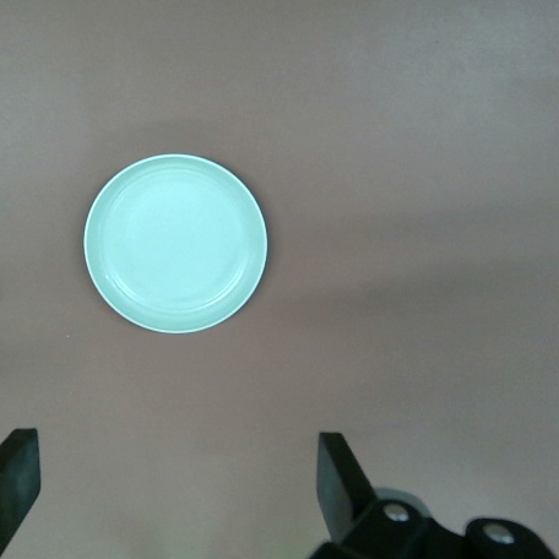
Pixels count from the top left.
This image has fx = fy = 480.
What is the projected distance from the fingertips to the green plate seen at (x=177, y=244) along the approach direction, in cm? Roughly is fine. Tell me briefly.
Approx. 38 centimeters.

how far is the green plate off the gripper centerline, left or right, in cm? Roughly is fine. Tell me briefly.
3 centimeters left or so.

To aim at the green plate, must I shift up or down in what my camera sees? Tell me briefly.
Up, as the camera sees it.

